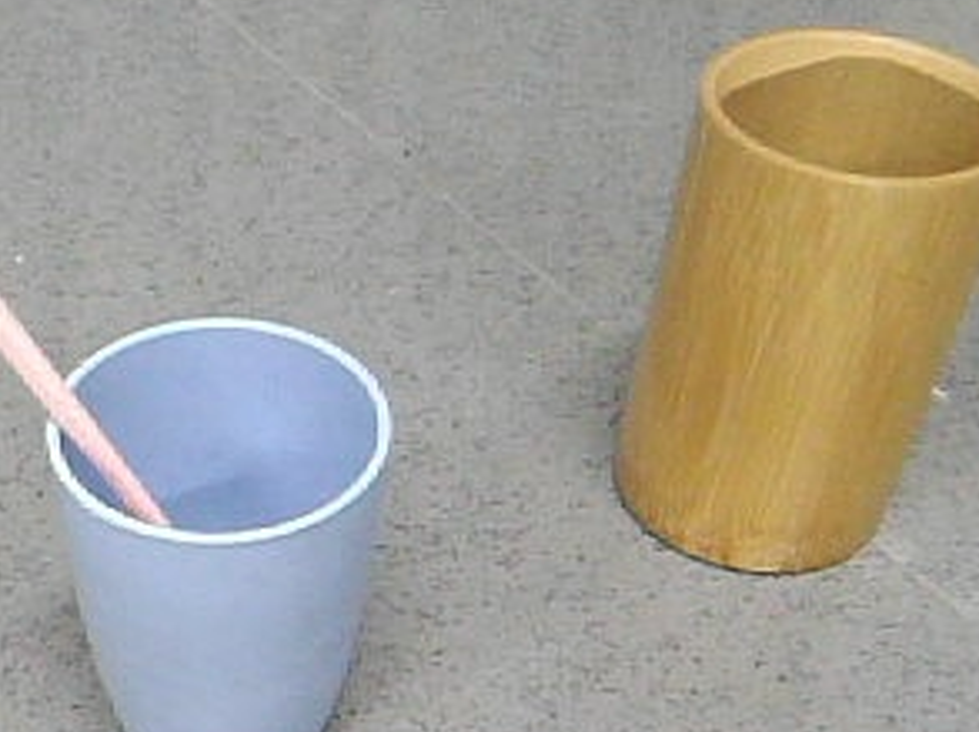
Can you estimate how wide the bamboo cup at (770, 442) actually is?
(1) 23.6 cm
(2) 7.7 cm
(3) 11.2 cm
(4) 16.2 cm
(2) 7.7 cm
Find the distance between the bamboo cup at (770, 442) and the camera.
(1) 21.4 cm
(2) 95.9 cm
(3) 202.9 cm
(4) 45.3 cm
(4) 45.3 cm
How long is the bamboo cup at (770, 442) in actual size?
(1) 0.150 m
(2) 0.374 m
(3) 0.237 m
(1) 0.150 m
